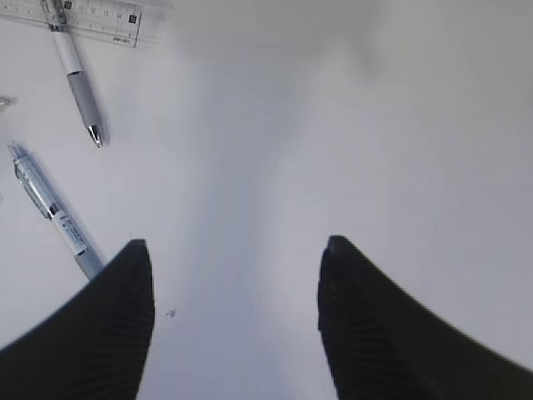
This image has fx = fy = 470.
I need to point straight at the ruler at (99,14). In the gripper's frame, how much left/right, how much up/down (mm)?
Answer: left 87, up 25
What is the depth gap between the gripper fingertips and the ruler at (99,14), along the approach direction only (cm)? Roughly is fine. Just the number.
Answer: 24
